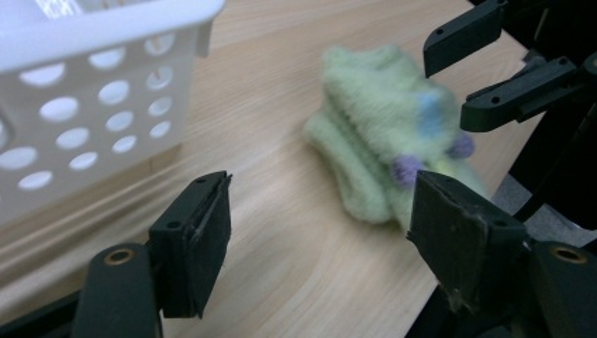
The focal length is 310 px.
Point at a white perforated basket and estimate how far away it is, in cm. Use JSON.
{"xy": [93, 137], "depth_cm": 10.3}
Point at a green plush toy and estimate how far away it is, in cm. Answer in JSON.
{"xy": [385, 133], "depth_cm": 13.7}
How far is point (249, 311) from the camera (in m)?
0.123
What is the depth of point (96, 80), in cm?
8.5
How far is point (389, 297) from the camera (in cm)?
14.8
